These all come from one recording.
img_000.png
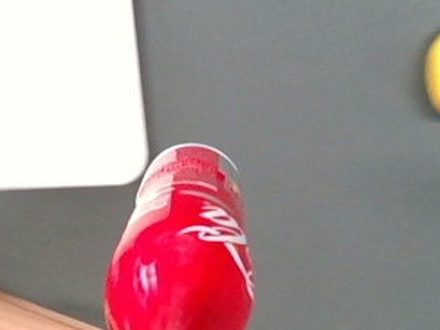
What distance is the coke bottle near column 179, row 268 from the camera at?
0.157 meters.

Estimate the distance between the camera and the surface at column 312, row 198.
0.571 meters.

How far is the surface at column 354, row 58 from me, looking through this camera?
0.535 meters.

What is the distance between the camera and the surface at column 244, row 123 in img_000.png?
0.557 meters.

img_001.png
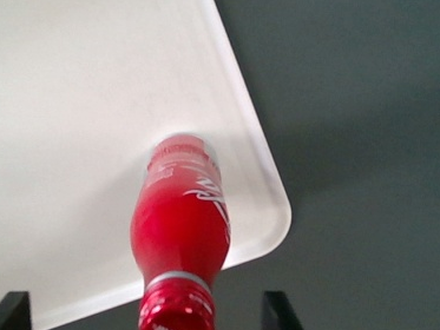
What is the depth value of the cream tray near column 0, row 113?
0.310 meters.

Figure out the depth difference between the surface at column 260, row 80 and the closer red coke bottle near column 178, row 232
0.124 meters.

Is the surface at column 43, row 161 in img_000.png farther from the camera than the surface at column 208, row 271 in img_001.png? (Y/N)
Y.

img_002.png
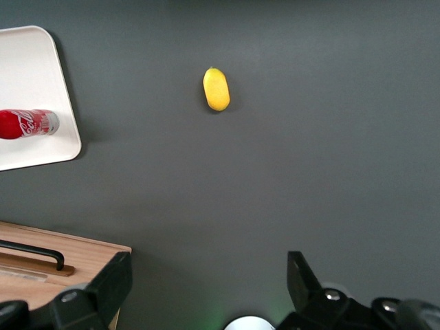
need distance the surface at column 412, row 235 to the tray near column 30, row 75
0.949 meters.

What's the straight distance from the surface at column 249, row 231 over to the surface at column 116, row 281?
0.529 meters.

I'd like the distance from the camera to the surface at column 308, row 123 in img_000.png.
0.553 meters.

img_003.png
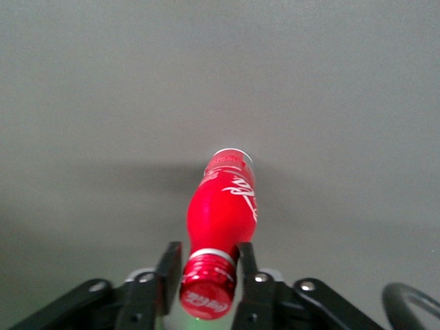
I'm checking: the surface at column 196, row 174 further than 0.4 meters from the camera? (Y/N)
N.

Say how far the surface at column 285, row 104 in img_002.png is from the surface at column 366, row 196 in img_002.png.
0.304 meters.

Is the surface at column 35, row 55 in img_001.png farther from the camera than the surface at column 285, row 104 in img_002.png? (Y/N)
N.

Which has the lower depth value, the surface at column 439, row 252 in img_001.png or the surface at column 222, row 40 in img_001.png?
The surface at column 222, row 40 in img_001.png.

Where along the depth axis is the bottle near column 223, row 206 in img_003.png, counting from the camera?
0.162 meters.

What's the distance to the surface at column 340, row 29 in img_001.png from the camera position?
0.318 meters.

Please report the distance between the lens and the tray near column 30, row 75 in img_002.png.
0.527 meters.

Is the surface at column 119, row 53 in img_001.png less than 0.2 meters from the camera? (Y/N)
N.

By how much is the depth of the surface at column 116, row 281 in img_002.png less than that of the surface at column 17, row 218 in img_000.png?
0.474 meters.

